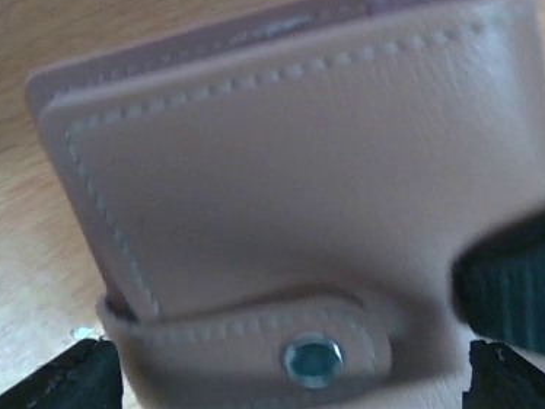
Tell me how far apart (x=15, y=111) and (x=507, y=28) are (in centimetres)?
12.6

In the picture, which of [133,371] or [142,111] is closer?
[142,111]

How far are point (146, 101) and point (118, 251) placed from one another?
0.024 metres

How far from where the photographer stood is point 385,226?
3.31 inches

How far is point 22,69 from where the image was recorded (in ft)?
0.489

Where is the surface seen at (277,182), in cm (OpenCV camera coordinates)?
(0.1, -0.3, 7.8)

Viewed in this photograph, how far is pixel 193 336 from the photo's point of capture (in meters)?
0.089

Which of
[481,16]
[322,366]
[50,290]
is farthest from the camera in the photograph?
[50,290]

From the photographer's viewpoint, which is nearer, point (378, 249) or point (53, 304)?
point (378, 249)

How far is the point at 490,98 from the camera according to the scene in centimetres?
7.5

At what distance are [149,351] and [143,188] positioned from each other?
28 mm

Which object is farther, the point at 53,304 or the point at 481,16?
the point at 53,304

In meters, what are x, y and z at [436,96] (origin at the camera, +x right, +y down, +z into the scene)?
(0.022, -0.014, 0.074)

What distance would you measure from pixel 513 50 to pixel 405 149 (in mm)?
19

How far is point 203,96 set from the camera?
0.071 m

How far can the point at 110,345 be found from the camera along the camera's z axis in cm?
9.7

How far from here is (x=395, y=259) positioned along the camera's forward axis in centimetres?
8.8

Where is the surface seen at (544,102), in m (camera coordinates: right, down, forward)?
(0.039, -0.015, 0.080)

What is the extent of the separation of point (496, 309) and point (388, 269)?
2.1 centimetres

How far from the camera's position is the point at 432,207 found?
0.274 feet

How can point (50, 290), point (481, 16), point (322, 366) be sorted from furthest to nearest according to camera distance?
point (50, 290)
point (322, 366)
point (481, 16)

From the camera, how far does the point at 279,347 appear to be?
8.8 cm

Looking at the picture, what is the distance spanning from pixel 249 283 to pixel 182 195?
0.018 meters
